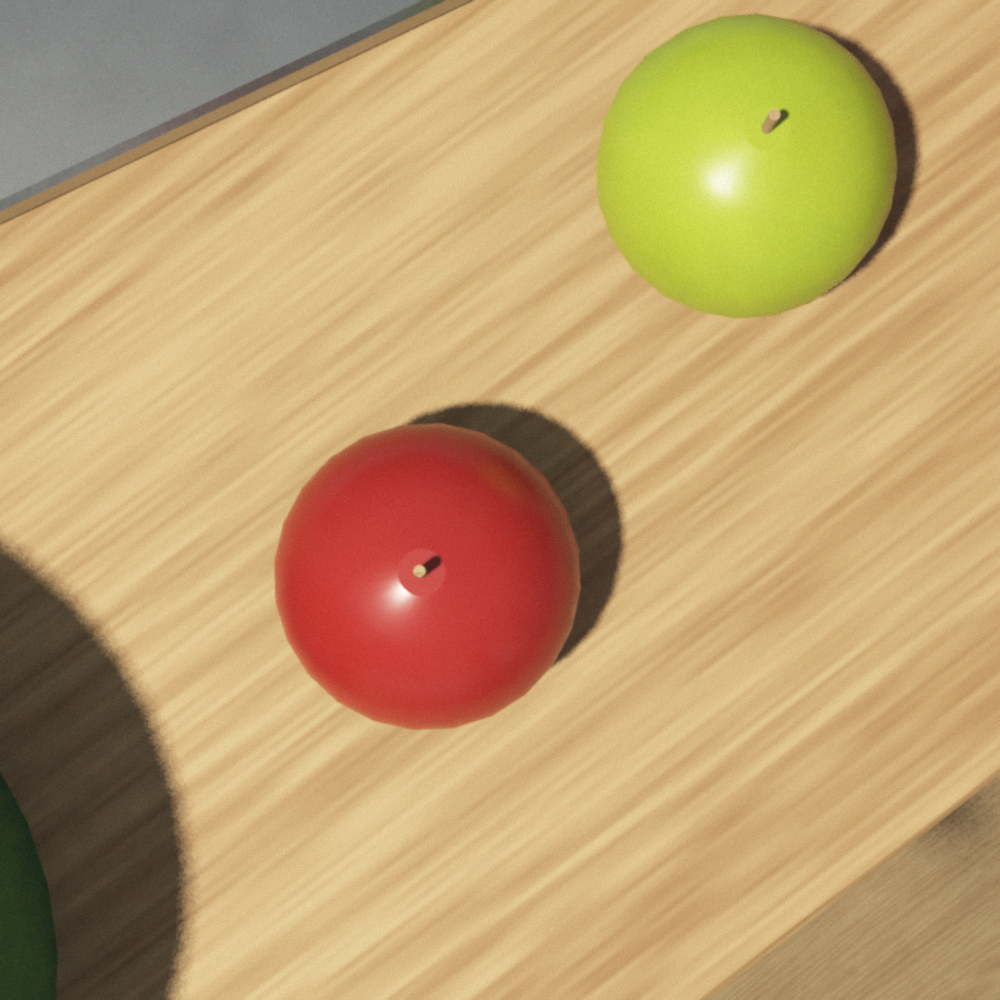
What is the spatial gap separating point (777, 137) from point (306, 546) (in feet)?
0.456

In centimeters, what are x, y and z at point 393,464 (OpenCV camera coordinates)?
(-2.4, -0.8, 36.9)

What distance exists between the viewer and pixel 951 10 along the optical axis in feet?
1.431

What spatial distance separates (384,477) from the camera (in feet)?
1.202

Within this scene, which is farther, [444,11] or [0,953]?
[444,11]

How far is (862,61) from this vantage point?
435 millimetres

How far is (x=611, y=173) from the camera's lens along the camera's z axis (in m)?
0.386

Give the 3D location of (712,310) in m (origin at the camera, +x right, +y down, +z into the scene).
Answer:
(0.051, -0.046, 0.396)

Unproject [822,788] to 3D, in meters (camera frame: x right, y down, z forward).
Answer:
(0.083, 0.074, 0.422)

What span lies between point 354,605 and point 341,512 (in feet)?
0.069

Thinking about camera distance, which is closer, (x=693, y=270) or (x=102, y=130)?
(x=693, y=270)

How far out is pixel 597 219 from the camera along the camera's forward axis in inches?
17.01

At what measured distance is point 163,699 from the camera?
1.388ft

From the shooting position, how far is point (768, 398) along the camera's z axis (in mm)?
429

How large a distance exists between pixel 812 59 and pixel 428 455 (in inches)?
4.91

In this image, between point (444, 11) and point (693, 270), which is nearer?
point (693, 270)

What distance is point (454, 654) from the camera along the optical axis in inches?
14.23

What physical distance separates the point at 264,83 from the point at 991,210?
0.192m

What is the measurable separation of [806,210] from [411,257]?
4.36 inches

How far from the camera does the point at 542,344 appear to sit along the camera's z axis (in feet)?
1.409

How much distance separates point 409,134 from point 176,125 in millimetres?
60
